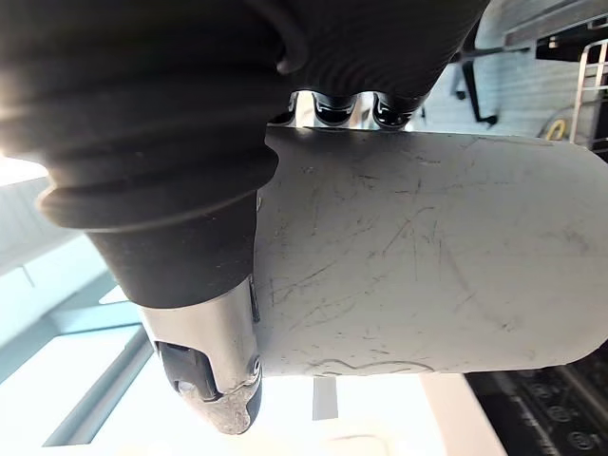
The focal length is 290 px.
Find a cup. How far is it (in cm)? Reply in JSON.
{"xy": [427, 257], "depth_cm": 7.6}
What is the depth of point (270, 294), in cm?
7.6
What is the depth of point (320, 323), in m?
0.08
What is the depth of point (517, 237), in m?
0.08
